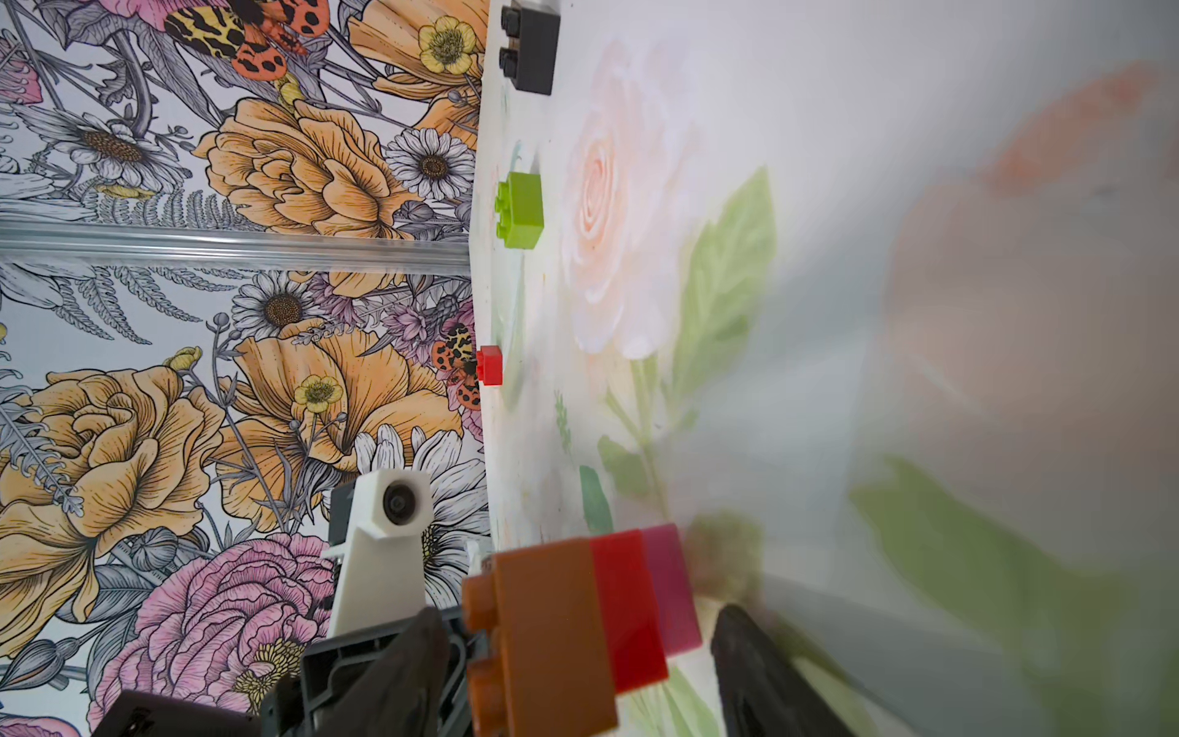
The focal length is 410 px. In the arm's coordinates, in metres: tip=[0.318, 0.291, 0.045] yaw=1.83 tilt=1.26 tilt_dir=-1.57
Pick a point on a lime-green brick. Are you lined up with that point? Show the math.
Lime-green brick: at (517, 195)
Spot straight below the gripper: (581, 620)
Error right in the picture ≈ -0.186 m
Error up in the picture ≈ 0.120 m
Picture right, in the arm's axes = (cos(yaw), sin(yaw)) = (cos(1.83), sin(1.83)) = (-0.256, 0.967)
Picture up, in the arm's axes = (-sin(yaw), cos(yaw)) = (-0.967, -0.256)
Move = error right × picture right + error up × picture up = -0.186 × (-0.256, 0.967) + 0.120 × (-0.967, -0.256) = (-0.068, -0.211) m
Goal = tip + move = (0.318, 0.291) + (-0.068, -0.211) = (0.250, 0.080) m
Length of the move = √((-0.068)² + (-0.211)²) = 0.222 m
Lined up (within 0.02 m)? 0.222 ≥ 0.02, so no
